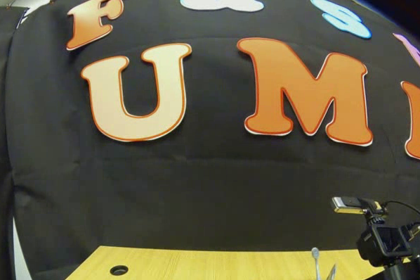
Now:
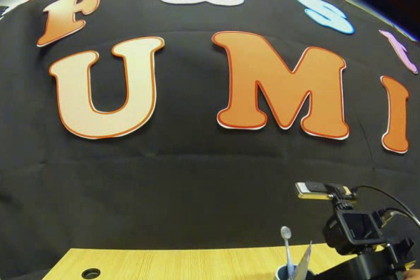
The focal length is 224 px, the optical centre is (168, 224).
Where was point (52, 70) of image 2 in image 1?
[84, 74]
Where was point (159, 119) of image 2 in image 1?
[189, 124]
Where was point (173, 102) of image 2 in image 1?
[202, 107]
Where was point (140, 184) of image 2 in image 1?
[171, 186]
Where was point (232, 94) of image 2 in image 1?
[259, 100]
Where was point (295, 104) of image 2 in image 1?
[319, 110]
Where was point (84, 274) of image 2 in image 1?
[112, 271]
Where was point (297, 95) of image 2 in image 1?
[321, 101]
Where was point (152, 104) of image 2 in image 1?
[182, 109]
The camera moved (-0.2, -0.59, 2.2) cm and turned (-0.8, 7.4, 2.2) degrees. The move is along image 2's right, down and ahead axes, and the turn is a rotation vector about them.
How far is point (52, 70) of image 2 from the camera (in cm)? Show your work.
Match in image 1: (84, 74)
Lens distortion: too large to triangulate
Depth ~ 44.2 cm
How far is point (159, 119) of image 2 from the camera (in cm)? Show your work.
Match in image 1: (189, 124)
Lens distortion: too large to triangulate
Depth ~ 51.8 cm
